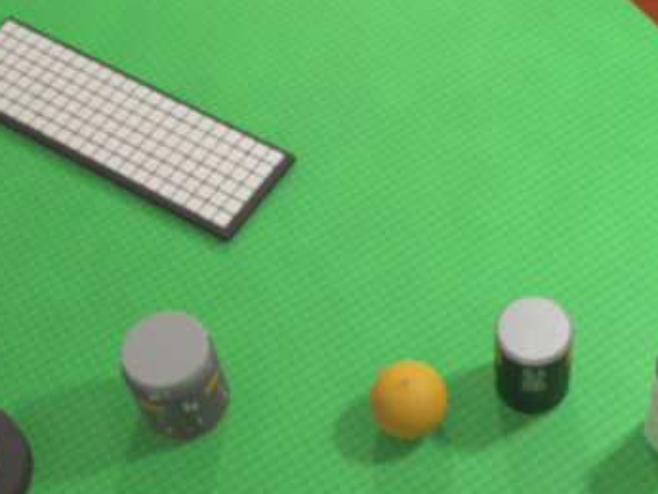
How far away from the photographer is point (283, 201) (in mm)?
1487

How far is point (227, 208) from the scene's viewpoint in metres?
1.47

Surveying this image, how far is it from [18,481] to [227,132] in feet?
1.50

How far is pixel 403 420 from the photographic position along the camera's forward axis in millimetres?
1267

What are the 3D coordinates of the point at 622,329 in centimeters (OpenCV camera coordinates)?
(29.8, 8.3, 135.3)

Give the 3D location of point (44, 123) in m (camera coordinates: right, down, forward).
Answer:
(-0.327, -0.143, 1.563)

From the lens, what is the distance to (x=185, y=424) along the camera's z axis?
51.37 inches

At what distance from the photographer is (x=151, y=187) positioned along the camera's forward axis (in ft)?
4.91

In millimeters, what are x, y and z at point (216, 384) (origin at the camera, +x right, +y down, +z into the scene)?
(-107, 131, 1298)

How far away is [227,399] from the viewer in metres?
1.34

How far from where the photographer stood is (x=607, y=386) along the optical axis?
1321 mm

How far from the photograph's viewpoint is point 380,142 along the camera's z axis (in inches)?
59.74

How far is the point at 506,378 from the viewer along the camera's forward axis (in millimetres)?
1271
